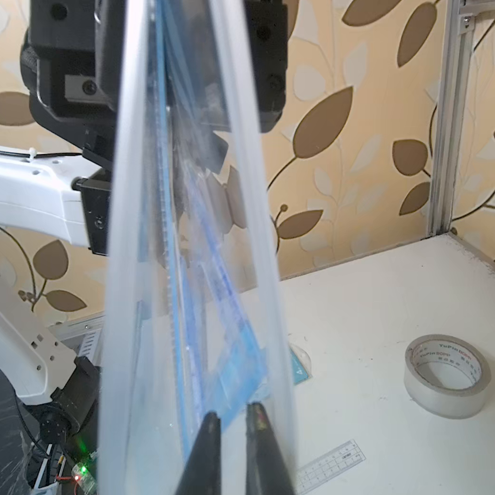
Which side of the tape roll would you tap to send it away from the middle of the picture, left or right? left
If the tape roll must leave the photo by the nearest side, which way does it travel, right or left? right
